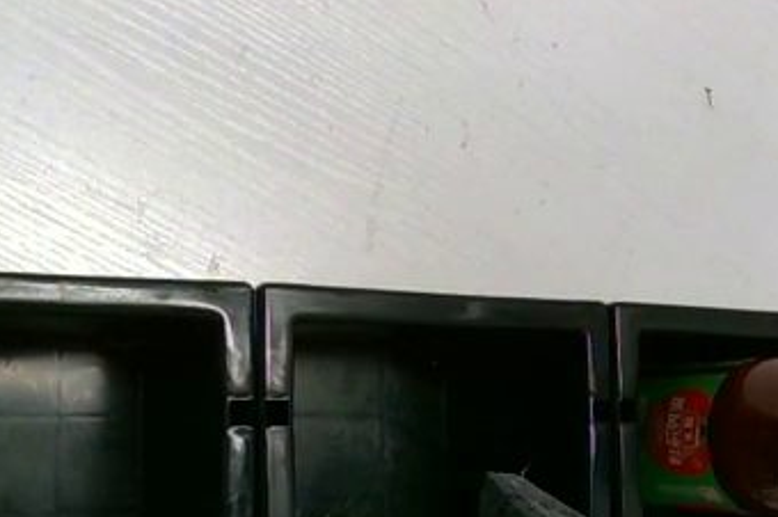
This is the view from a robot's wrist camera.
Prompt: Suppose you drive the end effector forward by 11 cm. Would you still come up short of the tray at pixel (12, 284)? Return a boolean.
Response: False

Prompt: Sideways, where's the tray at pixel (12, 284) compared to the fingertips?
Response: Looks like 2.1 in left.

